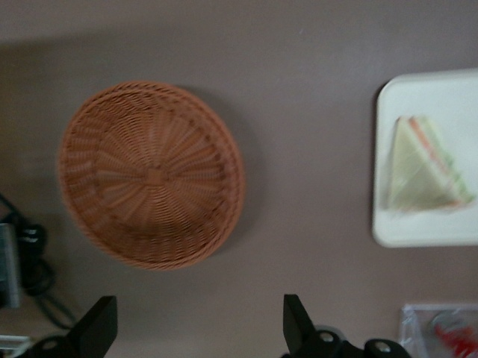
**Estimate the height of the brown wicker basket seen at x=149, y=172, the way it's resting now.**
It's 55 mm tall.

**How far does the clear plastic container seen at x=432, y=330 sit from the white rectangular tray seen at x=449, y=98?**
About 392 mm, straight-line.

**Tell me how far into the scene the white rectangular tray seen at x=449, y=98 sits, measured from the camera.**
The camera is 427 mm from the white rectangular tray seen at x=449, y=98.

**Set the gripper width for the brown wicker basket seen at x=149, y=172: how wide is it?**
I'd estimate 291 mm.

